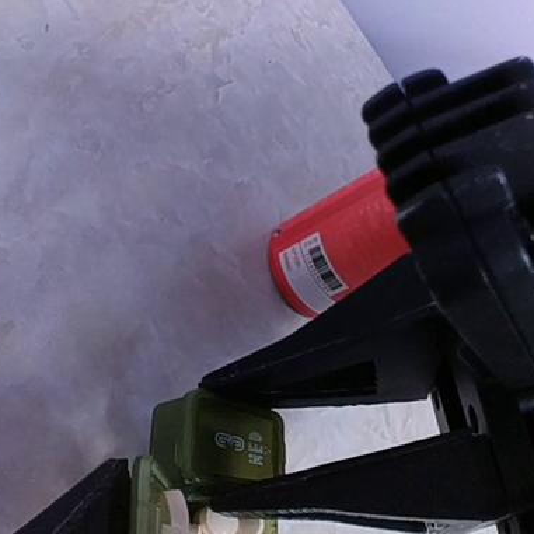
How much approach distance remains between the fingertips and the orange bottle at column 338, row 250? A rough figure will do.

The orange bottle at column 338, row 250: 12 cm.

